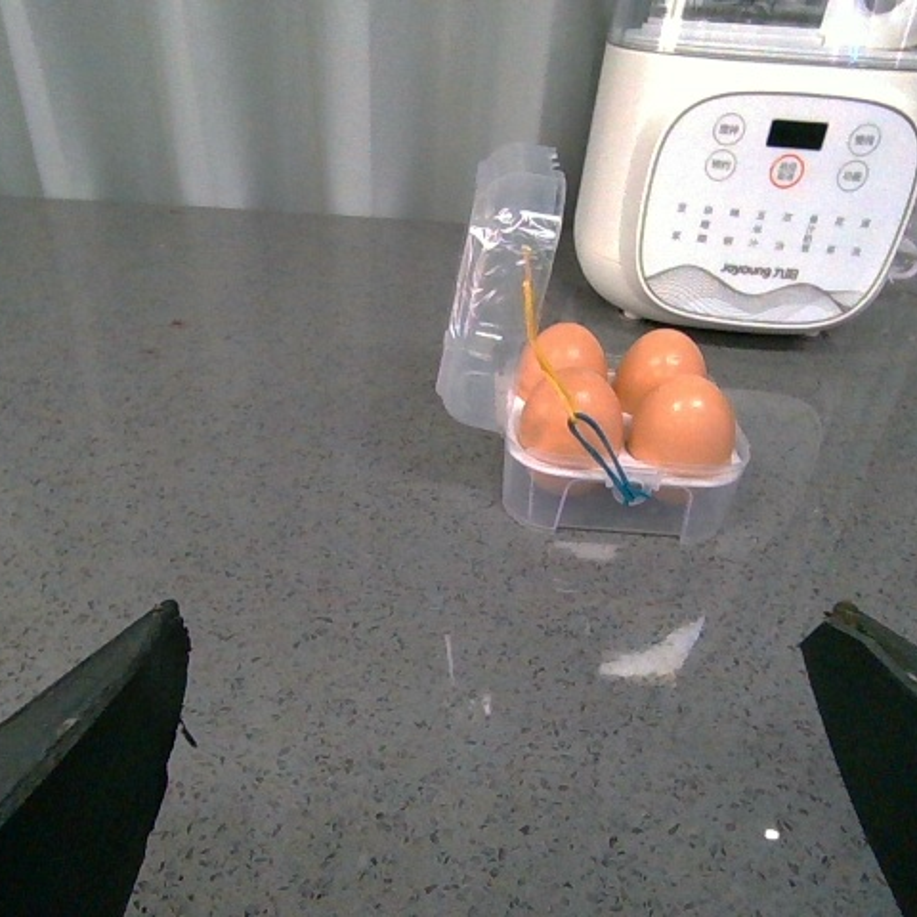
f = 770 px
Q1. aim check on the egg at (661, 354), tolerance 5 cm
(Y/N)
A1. N

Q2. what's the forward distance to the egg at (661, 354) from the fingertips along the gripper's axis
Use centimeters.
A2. around 24.1 cm

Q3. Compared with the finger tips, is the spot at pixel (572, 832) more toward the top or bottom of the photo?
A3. bottom

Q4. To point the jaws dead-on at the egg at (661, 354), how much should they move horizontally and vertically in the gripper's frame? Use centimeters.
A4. 9.5 cm to the right, 5.5 cm down

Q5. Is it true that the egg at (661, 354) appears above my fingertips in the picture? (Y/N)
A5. Y

